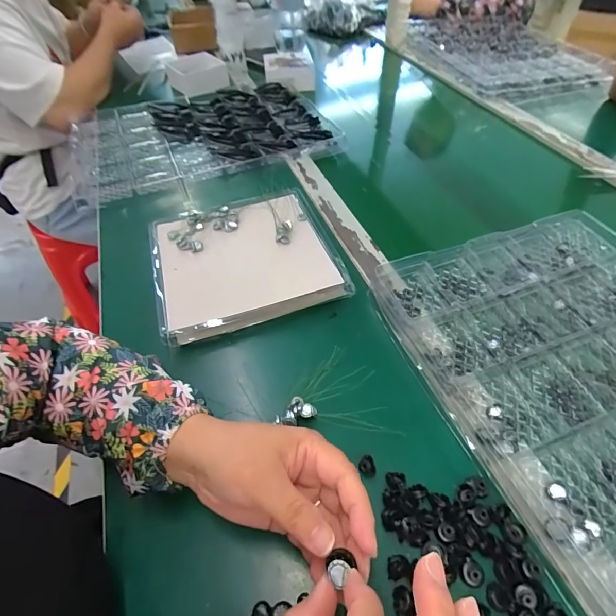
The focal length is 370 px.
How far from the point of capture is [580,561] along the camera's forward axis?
0.842 feet

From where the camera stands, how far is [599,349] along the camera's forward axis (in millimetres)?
368

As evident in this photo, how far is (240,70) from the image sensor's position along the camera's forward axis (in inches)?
37.67

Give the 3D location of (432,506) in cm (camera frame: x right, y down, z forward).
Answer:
(9.5, 15.1, 28.5)

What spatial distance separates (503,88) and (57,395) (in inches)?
37.90

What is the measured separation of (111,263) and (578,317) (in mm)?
561

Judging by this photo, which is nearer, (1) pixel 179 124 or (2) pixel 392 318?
(2) pixel 392 318

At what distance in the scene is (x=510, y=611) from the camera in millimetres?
243

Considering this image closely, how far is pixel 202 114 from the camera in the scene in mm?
736

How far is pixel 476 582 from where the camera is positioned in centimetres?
25.5

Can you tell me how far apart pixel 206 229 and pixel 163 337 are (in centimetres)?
17.9

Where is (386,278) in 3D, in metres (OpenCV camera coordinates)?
(0.087, -0.032, 0.417)

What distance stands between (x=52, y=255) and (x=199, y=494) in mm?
1225

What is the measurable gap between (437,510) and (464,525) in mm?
21

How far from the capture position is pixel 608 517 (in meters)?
0.269

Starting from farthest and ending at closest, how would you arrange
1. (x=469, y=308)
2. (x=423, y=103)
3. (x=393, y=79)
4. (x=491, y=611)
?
(x=423, y=103) → (x=393, y=79) → (x=469, y=308) → (x=491, y=611)

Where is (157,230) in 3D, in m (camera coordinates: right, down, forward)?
(-0.200, -0.103, 0.498)

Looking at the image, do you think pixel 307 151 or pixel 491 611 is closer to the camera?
pixel 491 611

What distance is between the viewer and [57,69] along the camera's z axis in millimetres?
738

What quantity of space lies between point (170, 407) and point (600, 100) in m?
1.076

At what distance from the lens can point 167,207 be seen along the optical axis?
57.2 cm

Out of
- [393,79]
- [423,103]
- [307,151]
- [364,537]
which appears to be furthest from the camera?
[423,103]
